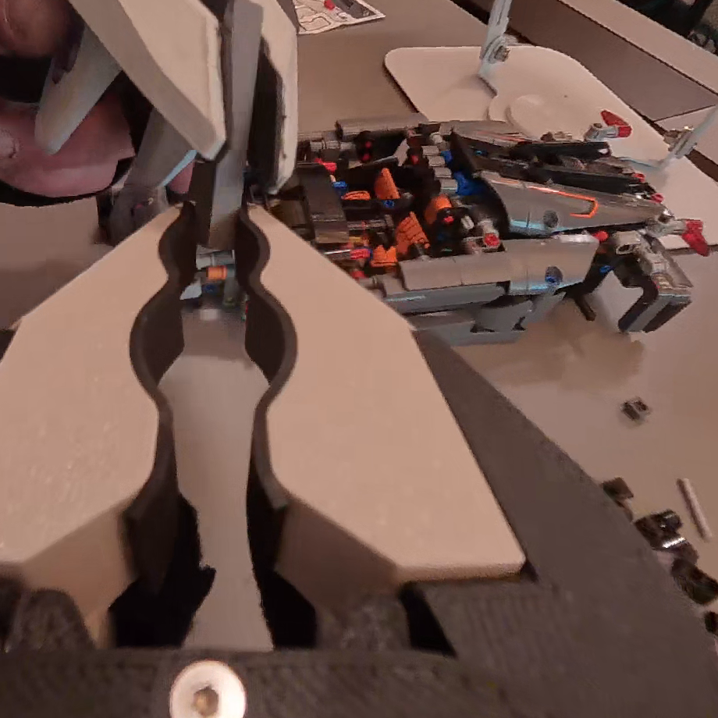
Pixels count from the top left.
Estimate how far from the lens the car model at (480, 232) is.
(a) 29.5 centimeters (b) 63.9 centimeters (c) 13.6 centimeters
a

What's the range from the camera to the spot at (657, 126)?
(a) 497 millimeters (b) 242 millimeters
a

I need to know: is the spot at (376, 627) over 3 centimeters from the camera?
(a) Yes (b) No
a

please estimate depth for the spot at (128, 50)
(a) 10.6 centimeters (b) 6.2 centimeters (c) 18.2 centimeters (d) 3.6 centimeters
a

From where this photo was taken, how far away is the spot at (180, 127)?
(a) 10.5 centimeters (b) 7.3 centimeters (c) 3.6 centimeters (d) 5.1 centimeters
a

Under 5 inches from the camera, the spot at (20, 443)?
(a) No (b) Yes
b

